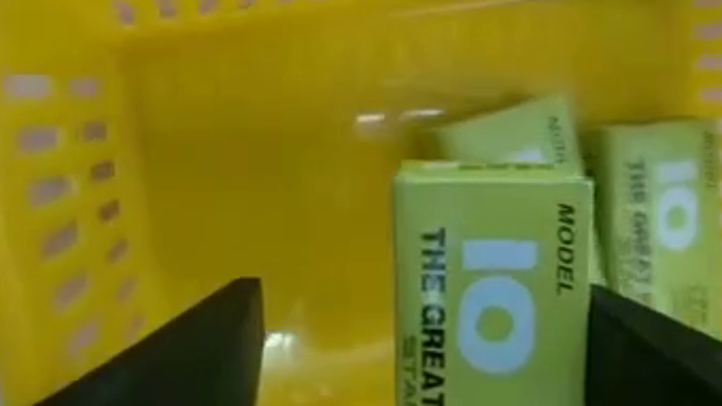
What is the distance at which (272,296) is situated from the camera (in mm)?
168

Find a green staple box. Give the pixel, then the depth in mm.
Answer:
[489,332], 95 mm

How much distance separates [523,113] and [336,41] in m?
0.049

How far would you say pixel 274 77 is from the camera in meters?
0.162

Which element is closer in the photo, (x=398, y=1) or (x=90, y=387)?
(x=90, y=387)

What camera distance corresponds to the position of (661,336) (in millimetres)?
84

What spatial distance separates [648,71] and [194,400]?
15.7cm

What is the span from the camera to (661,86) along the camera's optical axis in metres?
0.187

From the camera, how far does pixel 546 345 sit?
94 mm

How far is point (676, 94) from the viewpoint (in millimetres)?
188

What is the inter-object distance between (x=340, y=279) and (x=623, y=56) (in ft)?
0.315

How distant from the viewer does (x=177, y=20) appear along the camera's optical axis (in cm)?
14.8

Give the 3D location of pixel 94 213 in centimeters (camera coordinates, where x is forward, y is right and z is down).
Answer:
(13.2, -5.1, 0.2)

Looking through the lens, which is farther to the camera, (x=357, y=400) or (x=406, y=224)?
(x=357, y=400)

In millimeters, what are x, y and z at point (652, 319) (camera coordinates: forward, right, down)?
(90, 38, 15)

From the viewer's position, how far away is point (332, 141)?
6.57 inches

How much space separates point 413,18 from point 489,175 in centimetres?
8.5
